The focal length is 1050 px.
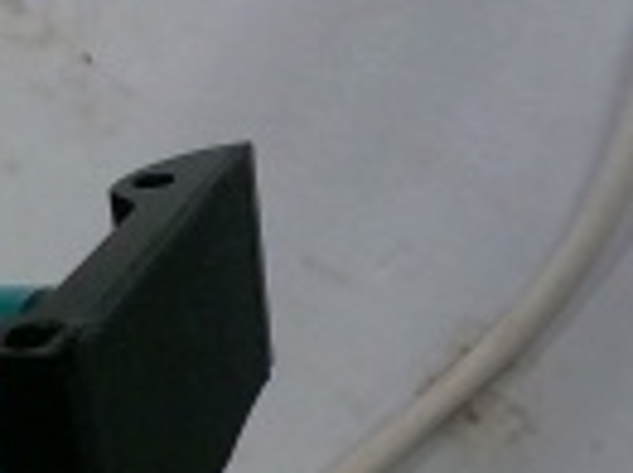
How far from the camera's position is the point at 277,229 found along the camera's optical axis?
238 millimetres

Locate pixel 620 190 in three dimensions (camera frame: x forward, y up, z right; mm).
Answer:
(212, 9, 64)

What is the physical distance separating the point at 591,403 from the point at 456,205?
5.2cm

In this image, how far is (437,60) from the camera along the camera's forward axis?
0.748 ft

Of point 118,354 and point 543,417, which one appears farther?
point 543,417

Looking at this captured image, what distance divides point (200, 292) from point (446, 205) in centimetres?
13.7

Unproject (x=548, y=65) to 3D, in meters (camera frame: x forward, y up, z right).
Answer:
(0.221, 0.037, 0.050)

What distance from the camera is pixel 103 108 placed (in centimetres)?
25.0

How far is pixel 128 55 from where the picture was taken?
0.248 meters

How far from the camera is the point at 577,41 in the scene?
21.9cm

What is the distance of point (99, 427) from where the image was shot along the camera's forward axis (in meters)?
0.078

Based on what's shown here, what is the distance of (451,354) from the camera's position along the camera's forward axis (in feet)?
0.745

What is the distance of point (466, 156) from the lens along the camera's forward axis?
22.6cm

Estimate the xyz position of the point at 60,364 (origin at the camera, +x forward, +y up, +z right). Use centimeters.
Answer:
(7.6, -0.9, -1.7)

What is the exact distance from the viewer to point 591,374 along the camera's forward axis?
0.717 ft

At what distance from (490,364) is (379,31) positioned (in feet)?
0.252

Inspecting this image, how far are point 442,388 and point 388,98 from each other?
0.064 metres

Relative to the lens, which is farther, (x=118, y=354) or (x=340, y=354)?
(x=340, y=354)

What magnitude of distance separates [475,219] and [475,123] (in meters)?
0.021

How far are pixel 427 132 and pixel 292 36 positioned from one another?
0.124 ft
